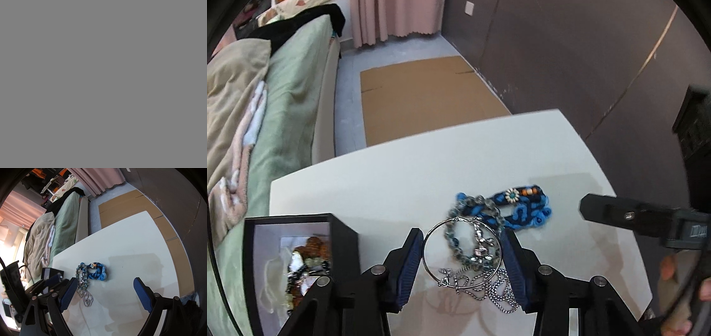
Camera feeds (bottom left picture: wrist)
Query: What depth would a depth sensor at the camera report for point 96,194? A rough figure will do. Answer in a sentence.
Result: From the look of it, point 96,194 is 1133 mm from the camera.
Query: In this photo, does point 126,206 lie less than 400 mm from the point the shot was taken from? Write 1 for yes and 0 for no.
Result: 0
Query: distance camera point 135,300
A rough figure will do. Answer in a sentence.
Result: In this image, the depth of point 135,300 is roughly 128 mm.
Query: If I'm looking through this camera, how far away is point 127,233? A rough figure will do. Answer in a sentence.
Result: Measured from the camera, point 127,233 is 179 mm away.
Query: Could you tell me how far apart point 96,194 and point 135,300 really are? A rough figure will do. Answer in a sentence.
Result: The distance from point 96,194 to point 135,300 is 1605 mm.
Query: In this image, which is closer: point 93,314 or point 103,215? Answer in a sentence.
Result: Of point 93,314 and point 103,215, the camera is closer to point 93,314.
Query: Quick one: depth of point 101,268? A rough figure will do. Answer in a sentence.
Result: The camera sees point 101,268 at a depth of 166 mm.
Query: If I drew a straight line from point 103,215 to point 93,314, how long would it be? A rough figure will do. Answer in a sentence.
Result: The Euclidean distance from point 103,215 to point 93,314 measures 1024 mm.
